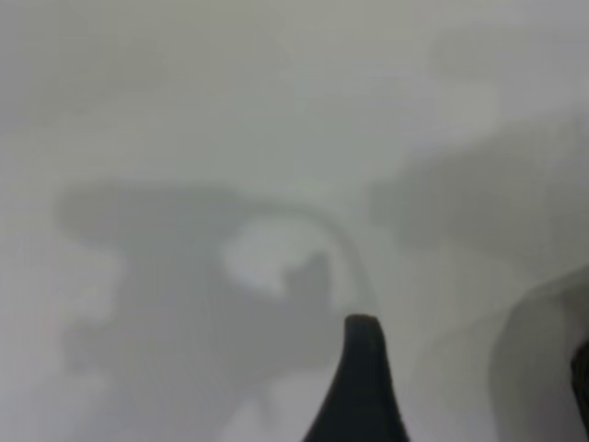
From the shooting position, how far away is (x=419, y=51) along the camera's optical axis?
13.45 inches

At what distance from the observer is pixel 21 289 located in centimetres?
29.5

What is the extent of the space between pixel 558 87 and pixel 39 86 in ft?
1.00

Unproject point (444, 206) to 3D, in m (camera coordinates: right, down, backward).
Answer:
(0.086, -0.013, -0.338)

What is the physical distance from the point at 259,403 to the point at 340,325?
63mm

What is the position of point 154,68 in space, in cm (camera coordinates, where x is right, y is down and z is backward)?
(-8.1, -8.8, -31.4)

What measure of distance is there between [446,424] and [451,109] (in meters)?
0.19

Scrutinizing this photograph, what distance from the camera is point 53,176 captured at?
0.30 meters

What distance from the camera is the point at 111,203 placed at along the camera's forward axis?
1.002ft

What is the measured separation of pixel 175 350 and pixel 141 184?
0.303 feet

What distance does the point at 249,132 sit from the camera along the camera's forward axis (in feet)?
1.05

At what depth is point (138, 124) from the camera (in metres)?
0.31

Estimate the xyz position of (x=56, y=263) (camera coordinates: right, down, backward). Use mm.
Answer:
(-128, 19, -299)

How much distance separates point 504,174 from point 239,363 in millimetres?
194

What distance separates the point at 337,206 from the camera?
0.33 meters

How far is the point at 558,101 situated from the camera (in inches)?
13.98

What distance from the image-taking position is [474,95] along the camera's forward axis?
346 mm

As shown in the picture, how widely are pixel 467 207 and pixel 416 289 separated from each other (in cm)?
5.9
